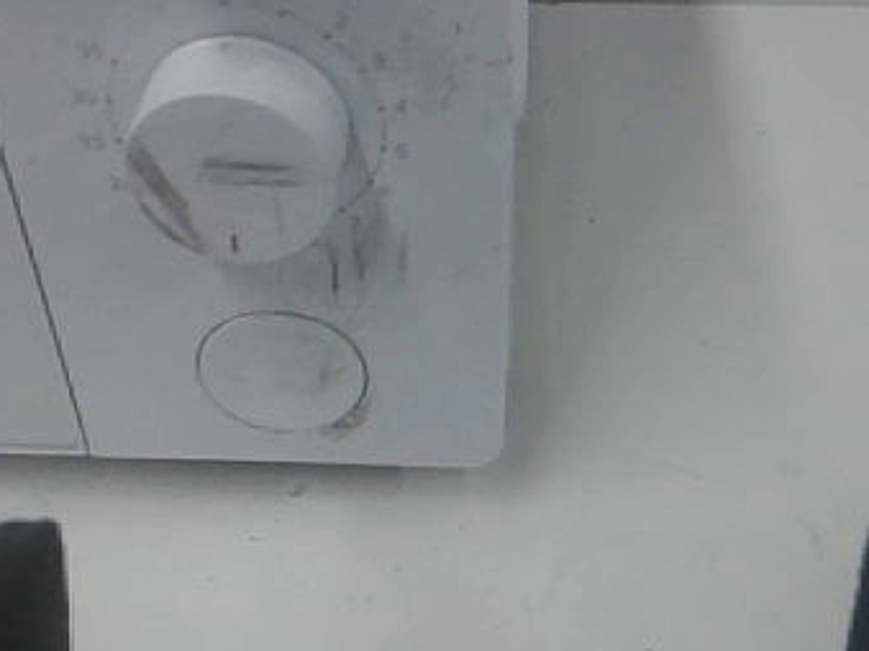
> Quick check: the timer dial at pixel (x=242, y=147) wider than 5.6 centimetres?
no
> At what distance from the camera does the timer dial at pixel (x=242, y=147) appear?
21.5 centimetres
